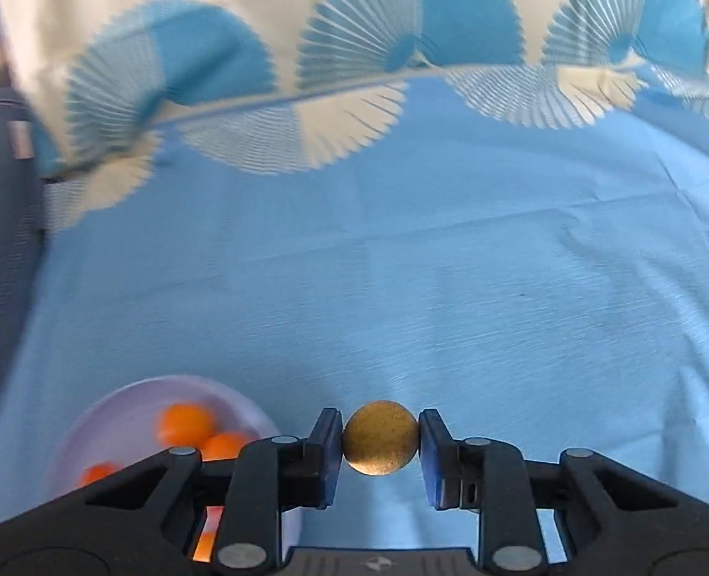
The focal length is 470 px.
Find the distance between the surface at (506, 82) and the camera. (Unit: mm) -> 466 millimetres
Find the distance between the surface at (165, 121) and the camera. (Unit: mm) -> 491 millimetres
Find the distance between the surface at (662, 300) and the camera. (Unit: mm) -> 307 millimetres
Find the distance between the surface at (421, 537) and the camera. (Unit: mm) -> 244 millimetres
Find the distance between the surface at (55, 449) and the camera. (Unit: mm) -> 301 millimetres
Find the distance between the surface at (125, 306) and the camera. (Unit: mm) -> 379 millimetres
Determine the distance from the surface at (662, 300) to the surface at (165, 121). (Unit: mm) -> 536 millimetres
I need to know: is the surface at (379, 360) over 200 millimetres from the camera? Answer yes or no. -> yes
